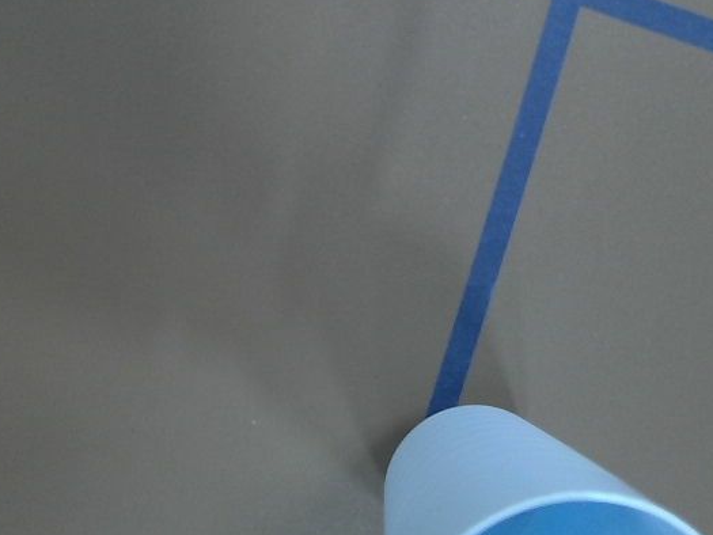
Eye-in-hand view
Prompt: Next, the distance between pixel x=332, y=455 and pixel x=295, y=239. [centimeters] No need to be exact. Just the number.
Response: 8

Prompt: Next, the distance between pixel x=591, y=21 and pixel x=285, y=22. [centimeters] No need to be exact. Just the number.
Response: 10

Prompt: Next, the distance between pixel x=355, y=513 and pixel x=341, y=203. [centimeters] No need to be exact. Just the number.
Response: 11

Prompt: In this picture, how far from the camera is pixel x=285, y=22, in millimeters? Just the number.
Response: 195

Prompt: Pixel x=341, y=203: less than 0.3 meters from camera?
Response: yes

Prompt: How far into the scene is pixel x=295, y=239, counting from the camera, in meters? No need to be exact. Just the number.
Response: 0.20

